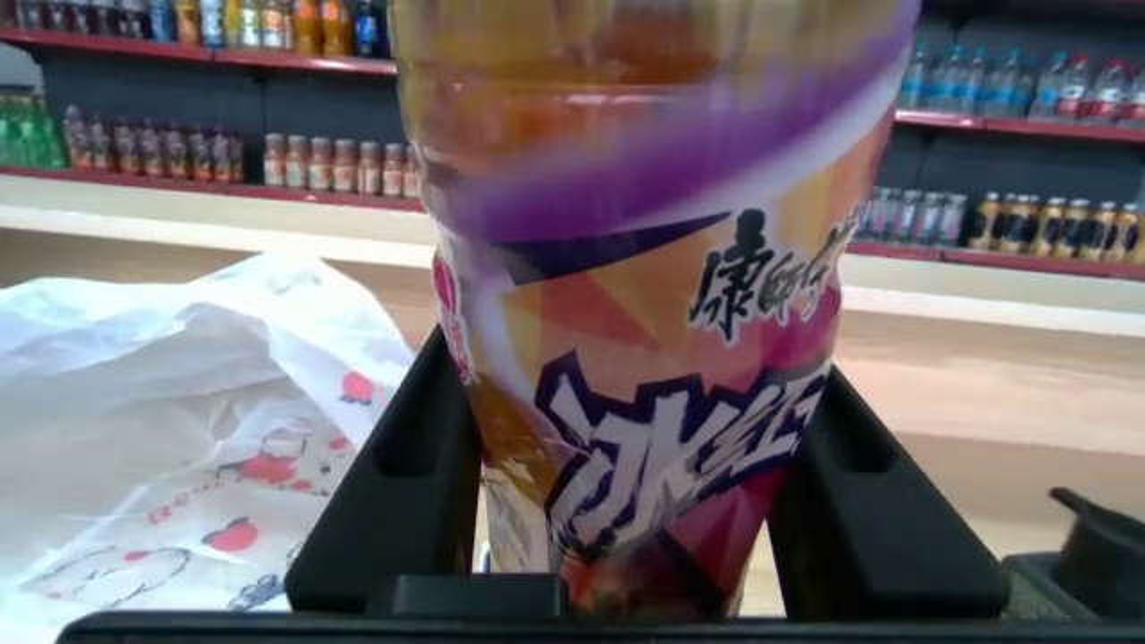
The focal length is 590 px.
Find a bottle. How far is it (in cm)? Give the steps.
Position in the image: (1043, 110)
Opposite edges: (1042, 119), (1056, 54)
Apparent size = √((1056 - 1042)² + (119 - 54)²) = 66 px
Physical size ≈ 19.0 cm
Depth = focal length · physical size / apparent size = 590 · 19.0 / 66 = 169.8 cm
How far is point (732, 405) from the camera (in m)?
0.073
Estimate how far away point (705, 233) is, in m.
0.062
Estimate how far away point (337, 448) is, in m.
0.494
